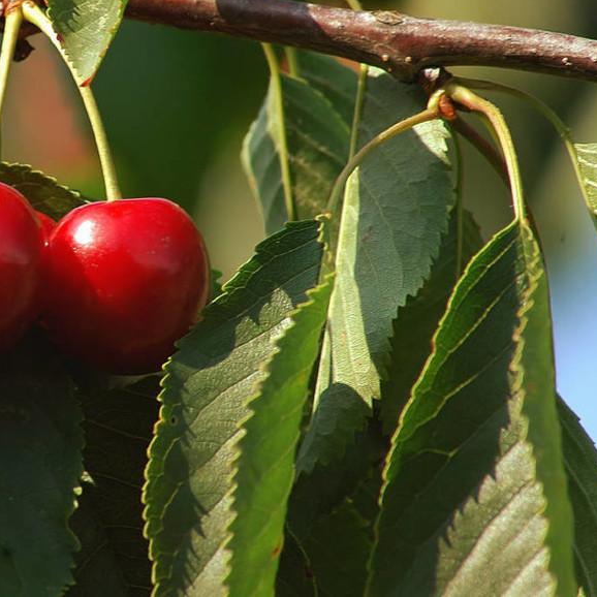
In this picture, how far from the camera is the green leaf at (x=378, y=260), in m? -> 0.294 m.
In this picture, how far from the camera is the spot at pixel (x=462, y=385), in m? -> 0.249 m.
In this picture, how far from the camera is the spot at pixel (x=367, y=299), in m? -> 0.293 m.
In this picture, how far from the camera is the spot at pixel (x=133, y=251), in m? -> 0.254 m.
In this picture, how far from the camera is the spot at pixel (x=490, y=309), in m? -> 0.253 m.
